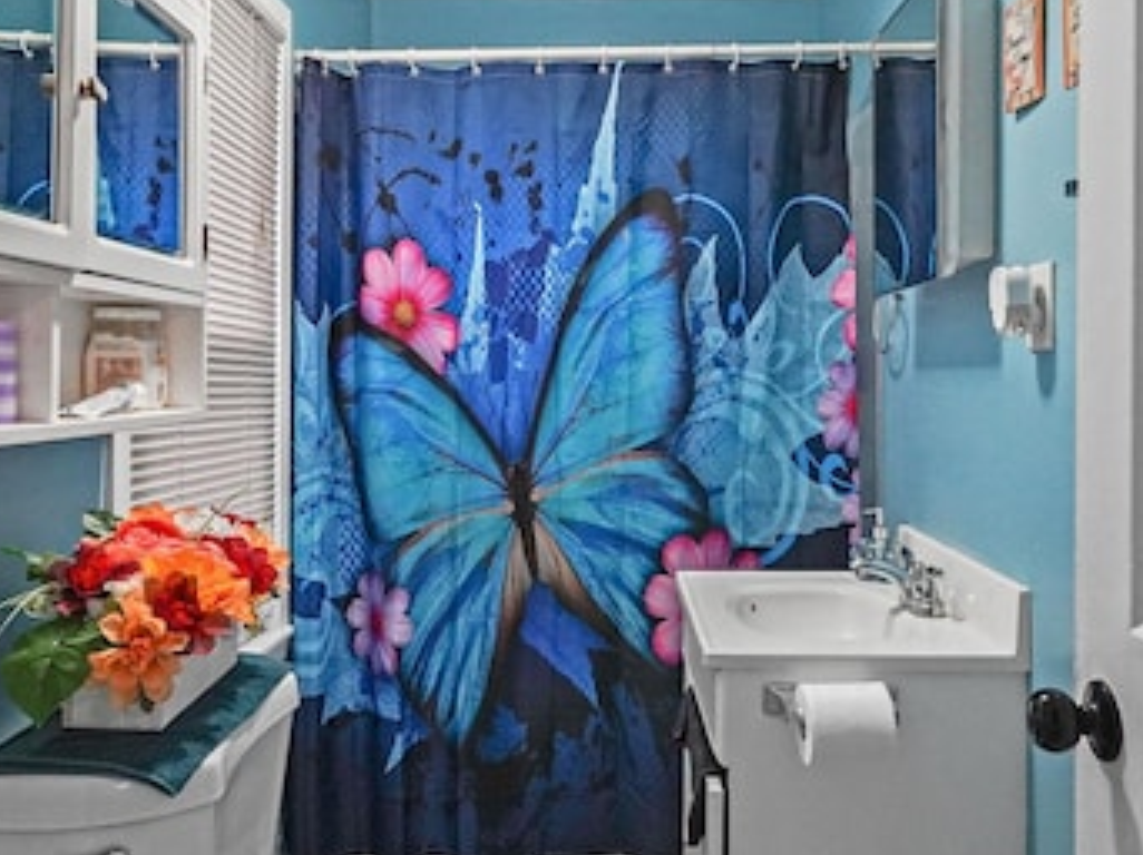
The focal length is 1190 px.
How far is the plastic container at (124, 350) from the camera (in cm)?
158.5
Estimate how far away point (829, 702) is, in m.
1.900
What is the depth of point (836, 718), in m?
1.800
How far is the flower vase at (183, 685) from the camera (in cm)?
146.1
